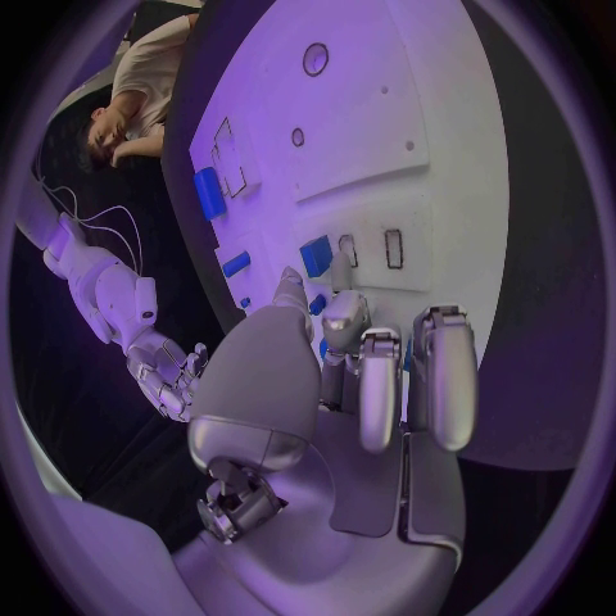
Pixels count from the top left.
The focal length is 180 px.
Tell me the distance from the camera to pixel (343, 243). Measure in cm.
Answer: 13.4 cm
Estimate the depth separation of pixel (333, 245) relative to pixel (436, 190). Measure in cm.
Answer: 6.0 cm
Could you estimate how far pixel (241, 286) is from the camera in cm?
Answer: 26.6 cm
Pixel (436, 190) from pixel (333, 245), distance in cm?
Answer: 8.6 cm
Estimate depth: pixel (333, 171). Measure in cm.
Answer: 11.1 cm
What's the distance from my viewpoint to pixel (189, 478) in cm?
Answer: 42.9 cm
Along the viewing direction, how far away is pixel (257, 257) in cm?
Answer: 20.8 cm
